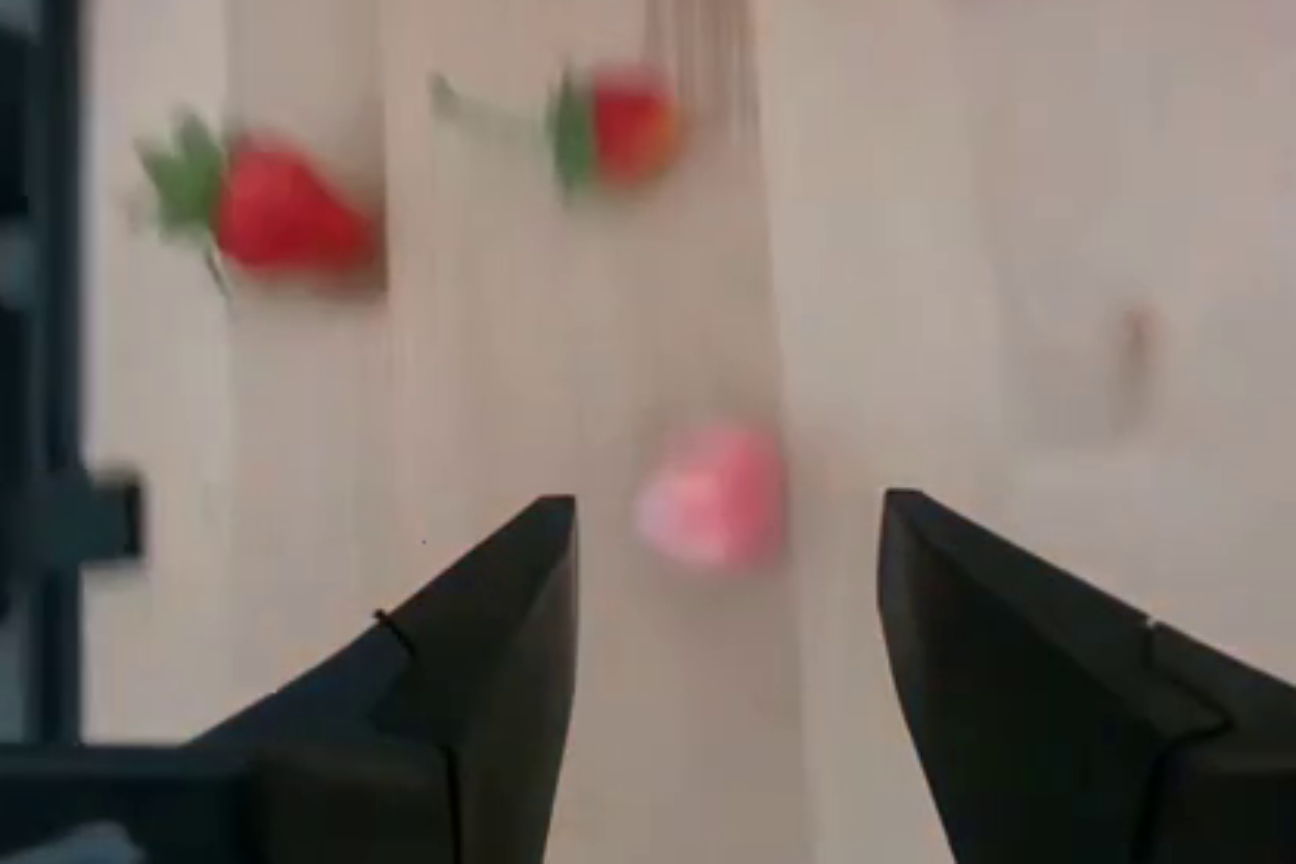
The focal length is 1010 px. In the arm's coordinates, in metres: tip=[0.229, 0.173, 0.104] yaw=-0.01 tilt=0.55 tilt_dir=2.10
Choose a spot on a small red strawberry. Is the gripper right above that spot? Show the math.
Small red strawberry: at (247, 200)
Spot straight below the gripper: (838, 504)
Gap right in the image ~ -0.128 m
Gap up in the image ~ 0.068 m
Image right, in the arm's axes = (cos(yaw), sin(yaw)) = (cos(-0.01), sin(-0.01)) = (1.000, -0.010)
Image up, in the arm's axes = (-sin(yaw), cos(yaw)) = (0.010, 1.000)
Move = gap right * image right + gap up * image up = -0.128 * (1.000, -0.010) + 0.068 * (0.010, 1.000) = (-0.127, 0.069) m
New position = tip + move = (0.229, 0.173) + (-0.127, 0.069) = (0.102, 0.242) m
Length of the move = sqrt((-0.127)**2 + 0.069**2) = 0.145 m
Lined up (within 0.02 m)? 0.145 >= 0.02, so no
